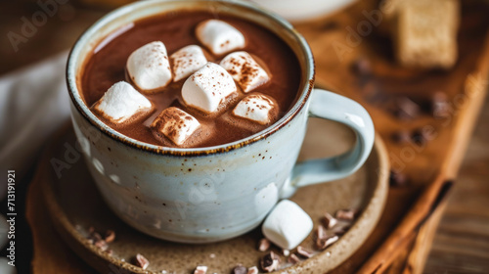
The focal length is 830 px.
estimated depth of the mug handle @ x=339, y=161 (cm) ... 35.0
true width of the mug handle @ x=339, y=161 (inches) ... 1.1
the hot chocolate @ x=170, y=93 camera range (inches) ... 12.9
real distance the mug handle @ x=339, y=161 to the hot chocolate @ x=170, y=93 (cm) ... 7.8
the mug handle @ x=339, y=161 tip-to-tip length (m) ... 0.046
